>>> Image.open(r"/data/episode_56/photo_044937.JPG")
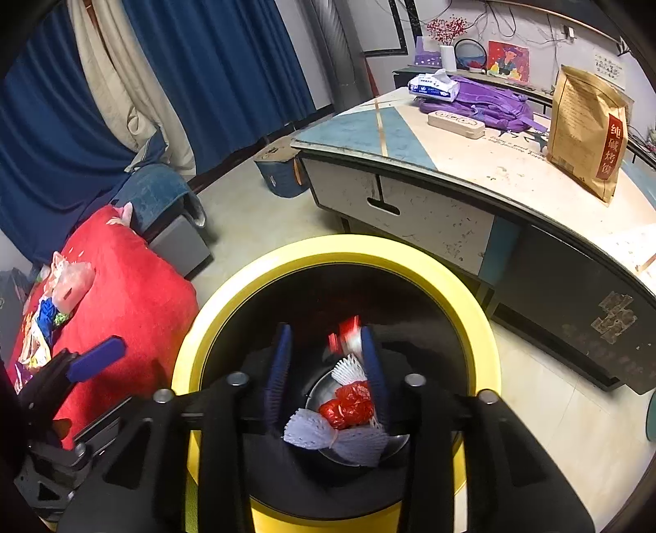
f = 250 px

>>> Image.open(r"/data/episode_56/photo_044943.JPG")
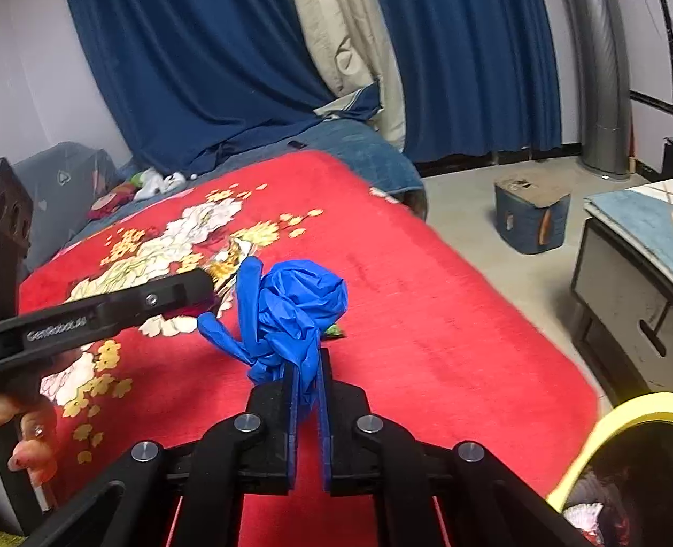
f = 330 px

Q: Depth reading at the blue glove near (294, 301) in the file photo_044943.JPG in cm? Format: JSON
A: {"estimate_cm": 13.3}
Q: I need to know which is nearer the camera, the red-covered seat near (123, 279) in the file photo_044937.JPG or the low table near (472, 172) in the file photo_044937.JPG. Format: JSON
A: {"estimate": "red-covered seat"}
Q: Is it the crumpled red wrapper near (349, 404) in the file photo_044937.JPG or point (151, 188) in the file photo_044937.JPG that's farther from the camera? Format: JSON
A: {"estimate": "point (151, 188) in the file photo_044937.JPG"}
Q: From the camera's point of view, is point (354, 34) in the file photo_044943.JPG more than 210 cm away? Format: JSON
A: {"estimate": false}
